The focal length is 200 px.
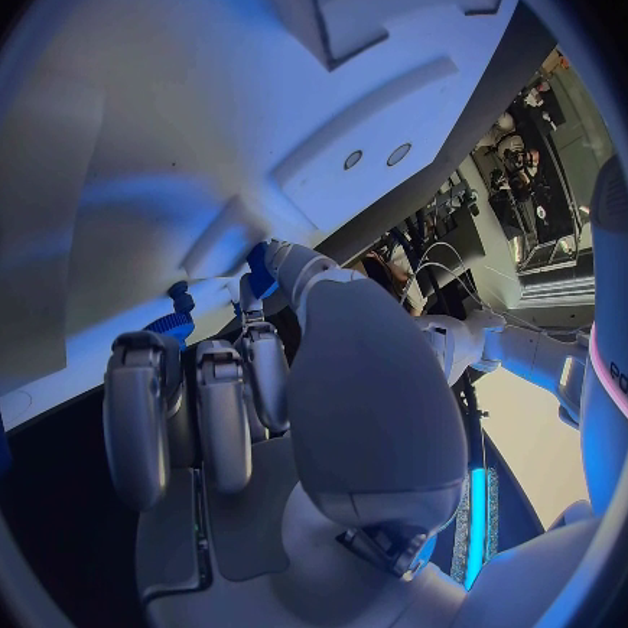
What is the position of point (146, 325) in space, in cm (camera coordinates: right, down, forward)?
(-13.0, 0.6, 11.6)

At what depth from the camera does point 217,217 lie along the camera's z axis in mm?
85

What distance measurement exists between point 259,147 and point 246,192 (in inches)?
0.86

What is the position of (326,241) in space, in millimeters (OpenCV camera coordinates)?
(19, -80, 263)

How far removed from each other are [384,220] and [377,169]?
273mm

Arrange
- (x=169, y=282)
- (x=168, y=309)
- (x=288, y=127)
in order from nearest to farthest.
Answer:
(x=288, y=127) → (x=169, y=282) → (x=168, y=309)

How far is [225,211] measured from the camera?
0.274 feet

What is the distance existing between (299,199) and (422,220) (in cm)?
64.2

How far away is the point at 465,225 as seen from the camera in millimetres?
1041

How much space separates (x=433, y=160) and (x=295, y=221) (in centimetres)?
22.1

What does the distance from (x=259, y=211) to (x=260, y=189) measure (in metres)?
0.010

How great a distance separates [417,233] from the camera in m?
0.636

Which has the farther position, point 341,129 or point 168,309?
point 168,309

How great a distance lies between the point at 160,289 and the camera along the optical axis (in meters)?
0.097

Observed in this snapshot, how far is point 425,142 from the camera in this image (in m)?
0.121

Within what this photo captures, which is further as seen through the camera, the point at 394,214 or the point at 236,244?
the point at 394,214

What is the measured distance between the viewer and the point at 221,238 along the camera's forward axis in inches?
3.52

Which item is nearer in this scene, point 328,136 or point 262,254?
point 328,136

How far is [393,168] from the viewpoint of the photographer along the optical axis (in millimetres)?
136

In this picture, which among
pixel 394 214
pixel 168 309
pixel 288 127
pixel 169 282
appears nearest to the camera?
pixel 288 127

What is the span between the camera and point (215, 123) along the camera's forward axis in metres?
0.046

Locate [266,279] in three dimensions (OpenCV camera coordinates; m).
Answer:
(-0.030, -0.018, 0.119)

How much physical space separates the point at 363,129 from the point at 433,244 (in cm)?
133.9
